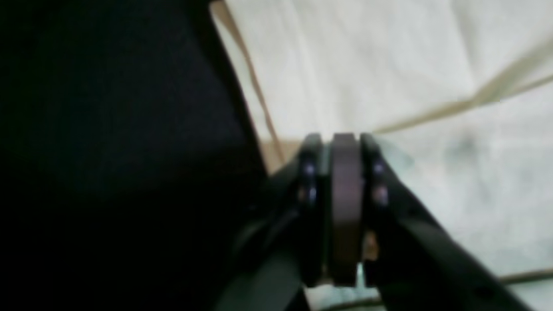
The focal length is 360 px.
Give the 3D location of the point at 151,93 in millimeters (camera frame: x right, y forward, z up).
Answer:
(-46, 149, 23)

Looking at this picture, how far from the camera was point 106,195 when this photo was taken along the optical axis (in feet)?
0.533

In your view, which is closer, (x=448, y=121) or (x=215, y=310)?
(x=215, y=310)

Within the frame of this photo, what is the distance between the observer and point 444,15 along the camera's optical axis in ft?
0.383

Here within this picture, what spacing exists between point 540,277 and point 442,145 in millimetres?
64

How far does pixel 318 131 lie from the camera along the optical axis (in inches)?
5.13

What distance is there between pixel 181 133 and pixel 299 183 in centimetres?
7.0

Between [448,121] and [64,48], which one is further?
[64,48]

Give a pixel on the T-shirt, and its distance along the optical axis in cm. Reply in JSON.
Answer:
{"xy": [536, 64], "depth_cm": 11.2}

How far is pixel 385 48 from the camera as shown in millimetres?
123

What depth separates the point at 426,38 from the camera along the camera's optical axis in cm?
11.9

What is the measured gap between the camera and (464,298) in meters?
0.055

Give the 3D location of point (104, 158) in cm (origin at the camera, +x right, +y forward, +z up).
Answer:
(-6.8, 15.9, -0.2)

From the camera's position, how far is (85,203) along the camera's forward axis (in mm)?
166

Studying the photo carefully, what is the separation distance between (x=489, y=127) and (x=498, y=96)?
0.039 ft

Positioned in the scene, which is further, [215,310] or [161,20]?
[161,20]

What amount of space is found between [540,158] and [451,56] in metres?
0.047

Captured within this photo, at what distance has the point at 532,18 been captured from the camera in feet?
0.359
